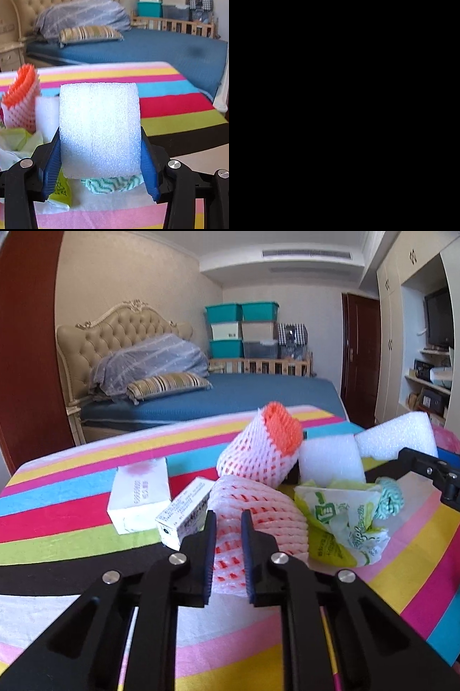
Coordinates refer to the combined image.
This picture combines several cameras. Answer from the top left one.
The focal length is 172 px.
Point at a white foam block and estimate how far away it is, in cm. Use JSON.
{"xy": [99, 122], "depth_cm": 11.2}
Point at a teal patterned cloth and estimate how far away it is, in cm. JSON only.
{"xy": [113, 183], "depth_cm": 14.3}
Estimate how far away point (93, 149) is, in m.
0.109
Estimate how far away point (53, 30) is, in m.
1.664
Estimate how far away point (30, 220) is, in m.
0.042
